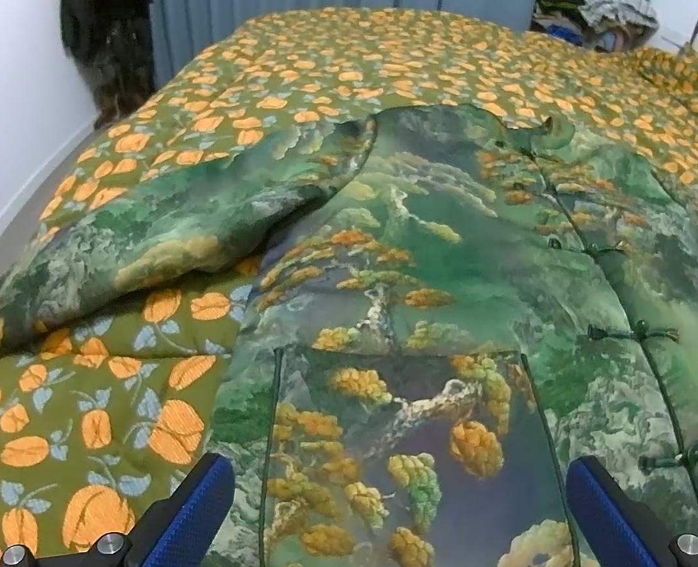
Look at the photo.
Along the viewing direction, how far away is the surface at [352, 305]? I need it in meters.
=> From the lens, the surface at [352, 305] is about 0.236 m away.
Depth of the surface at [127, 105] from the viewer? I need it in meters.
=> Along the camera's viewing axis, the surface at [127, 105] is 1.961 m out.
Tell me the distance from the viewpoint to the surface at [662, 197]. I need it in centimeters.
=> The surface at [662, 197] has a depth from the camera of 37.6 cm.
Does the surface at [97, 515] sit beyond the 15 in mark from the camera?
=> no
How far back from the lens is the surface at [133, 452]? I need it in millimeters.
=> From the lens, the surface at [133, 452] is about 203 mm away.
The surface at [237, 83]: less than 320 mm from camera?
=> no
